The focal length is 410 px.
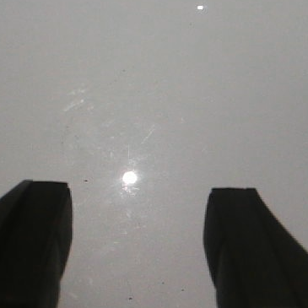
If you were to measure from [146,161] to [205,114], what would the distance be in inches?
3.27

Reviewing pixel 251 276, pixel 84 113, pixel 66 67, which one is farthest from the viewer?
pixel 66 67

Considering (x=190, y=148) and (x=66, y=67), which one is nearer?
(x=190, y=148)

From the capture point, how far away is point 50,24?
0.525 m

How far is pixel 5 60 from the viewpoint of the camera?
489mm

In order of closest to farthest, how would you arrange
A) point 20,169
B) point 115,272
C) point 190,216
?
point 115,272, point 190,216, point 20,169

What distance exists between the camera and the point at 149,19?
20.55 inches

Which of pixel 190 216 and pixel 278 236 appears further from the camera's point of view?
pixel 190 216

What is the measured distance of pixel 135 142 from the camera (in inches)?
16.22

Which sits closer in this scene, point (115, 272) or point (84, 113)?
point (115, 272)

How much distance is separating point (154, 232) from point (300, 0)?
368 millimetres

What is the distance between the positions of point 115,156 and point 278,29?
262 mm

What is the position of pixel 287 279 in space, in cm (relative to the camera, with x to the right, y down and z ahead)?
(2.5, 2.4, 8.3)

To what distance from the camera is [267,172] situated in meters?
0.387

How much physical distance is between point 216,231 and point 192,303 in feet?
0.784

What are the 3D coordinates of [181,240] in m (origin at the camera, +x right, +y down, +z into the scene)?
(0.023, 0.072, 0.353)

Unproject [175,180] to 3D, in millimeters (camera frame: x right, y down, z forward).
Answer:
(20, 24, 386)

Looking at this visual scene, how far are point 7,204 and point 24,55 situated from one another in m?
0.431

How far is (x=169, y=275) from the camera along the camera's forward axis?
0.338 metres

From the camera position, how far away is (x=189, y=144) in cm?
40.8

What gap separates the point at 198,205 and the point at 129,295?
0.095 metres

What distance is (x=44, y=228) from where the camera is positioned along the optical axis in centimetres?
9.8

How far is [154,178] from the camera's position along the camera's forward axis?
0.388 m
